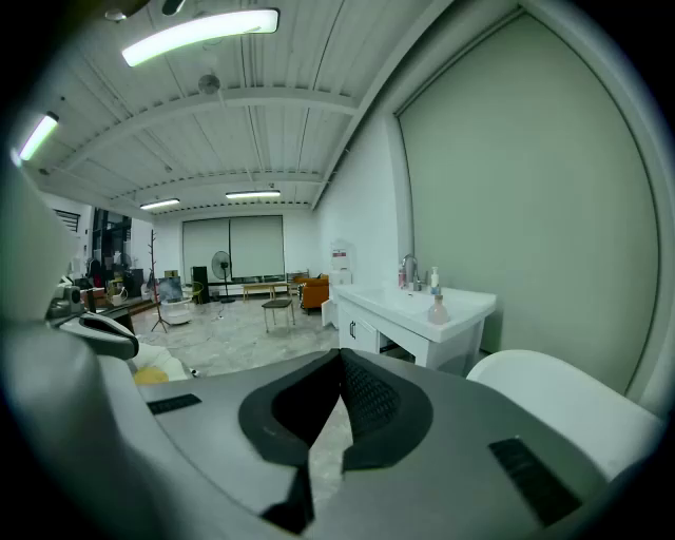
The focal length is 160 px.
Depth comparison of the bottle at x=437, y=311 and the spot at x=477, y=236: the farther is the spot at x=477, y=236.
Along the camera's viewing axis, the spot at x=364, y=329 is 93.2 cm out.
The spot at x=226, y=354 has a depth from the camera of 153.3 cm.
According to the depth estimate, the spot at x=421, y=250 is 127.4 cm from the camera.
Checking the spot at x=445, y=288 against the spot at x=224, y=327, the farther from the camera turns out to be the spot at x=224, y=327.
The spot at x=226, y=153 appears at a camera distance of 212.6 cm.
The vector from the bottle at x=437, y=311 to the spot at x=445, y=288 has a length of 46.8 cm.
